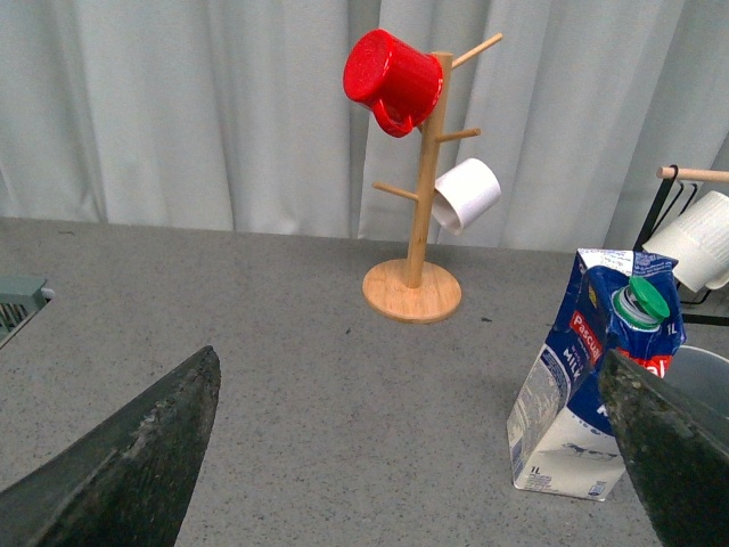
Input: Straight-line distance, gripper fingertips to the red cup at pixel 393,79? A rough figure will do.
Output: Roughly 0.36 m.
